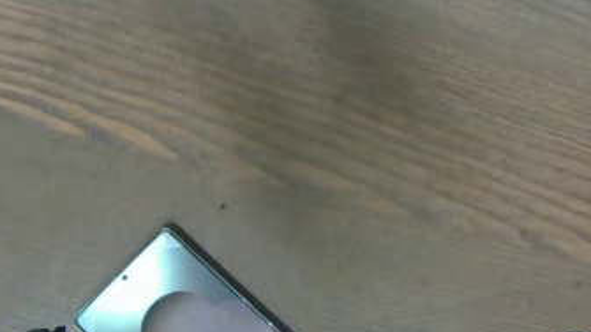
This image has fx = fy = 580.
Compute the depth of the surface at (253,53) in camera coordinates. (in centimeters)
I'd estimate 41.0 centimeters.
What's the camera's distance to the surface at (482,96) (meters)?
0.423 meters, roughly.
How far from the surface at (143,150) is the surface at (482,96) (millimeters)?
Just about 246 millimeters.
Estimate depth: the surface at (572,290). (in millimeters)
It's roughly 391 millimeters from the lens.
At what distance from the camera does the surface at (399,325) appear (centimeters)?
Around 37.1 centimeters.
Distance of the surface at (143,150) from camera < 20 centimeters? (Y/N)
N.
